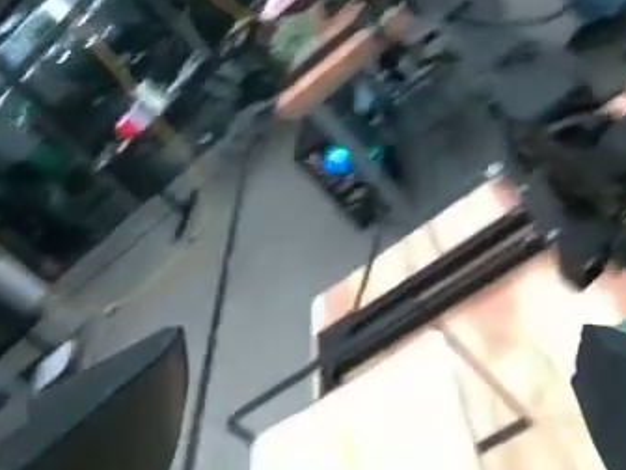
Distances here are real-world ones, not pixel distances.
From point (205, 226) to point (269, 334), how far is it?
78.58 inches

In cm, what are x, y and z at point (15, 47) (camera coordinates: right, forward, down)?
(-221.0, 455.4, -139.4)

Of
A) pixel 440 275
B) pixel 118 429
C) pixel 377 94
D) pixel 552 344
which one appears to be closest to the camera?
pixel 118 429

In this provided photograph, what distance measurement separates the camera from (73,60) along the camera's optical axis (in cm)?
461.1

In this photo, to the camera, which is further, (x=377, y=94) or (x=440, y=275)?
(x=377, y=94)

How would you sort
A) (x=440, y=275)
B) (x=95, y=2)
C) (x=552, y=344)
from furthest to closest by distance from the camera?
(x=95, y=2), (x=440, y=275), (x=552, y=344)

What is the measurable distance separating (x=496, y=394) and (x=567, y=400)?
0.246ft

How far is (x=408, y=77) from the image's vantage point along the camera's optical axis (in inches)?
120.57

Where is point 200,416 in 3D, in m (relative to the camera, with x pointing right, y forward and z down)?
(-0.513, 2.752, 0.831)

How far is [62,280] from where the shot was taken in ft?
17.643

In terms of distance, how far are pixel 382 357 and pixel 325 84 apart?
4.484ft

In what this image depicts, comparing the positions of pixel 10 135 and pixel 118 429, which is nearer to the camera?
pixel 118 429

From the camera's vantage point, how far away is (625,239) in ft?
1.464

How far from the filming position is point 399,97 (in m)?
3.092

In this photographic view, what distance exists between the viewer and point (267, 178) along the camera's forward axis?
4.539m

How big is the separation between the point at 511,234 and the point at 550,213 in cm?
5.6

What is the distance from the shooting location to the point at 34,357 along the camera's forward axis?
15.232ft

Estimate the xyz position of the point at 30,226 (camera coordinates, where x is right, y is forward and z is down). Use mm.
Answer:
(-2381, 5143, -69)

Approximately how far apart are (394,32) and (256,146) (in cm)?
338.8

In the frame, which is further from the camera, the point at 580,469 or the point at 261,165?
the point at 261,165

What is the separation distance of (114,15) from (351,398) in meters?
4.603

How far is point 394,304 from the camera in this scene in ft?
2.552

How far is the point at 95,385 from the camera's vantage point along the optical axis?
0.264 feet
